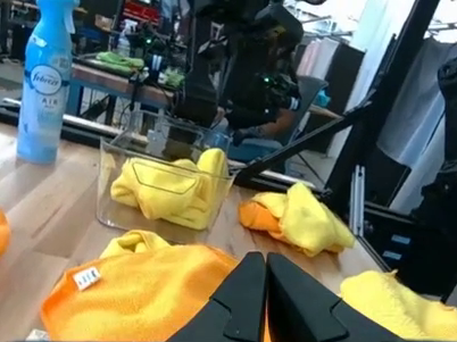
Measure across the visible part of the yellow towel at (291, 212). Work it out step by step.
Actual span ~ 17.9 cm
Edges: (255, 196), (354, 241)
Span in pixels = sqrt((354 - 255)**2 + (241 - 196)**2) = 109 px
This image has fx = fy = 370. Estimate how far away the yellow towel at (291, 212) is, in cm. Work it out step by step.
Depth = focal length * actual span / span in pixels = 370 * 17.9 / 109 = 60.8 cm
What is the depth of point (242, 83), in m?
0.51
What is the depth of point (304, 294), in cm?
7.7
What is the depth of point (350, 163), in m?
0.79
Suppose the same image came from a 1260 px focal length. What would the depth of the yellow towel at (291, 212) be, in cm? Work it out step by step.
Depth = focal length * actual span / span in pixels = 1260 * 17.9 / 109 = 206.9 cm
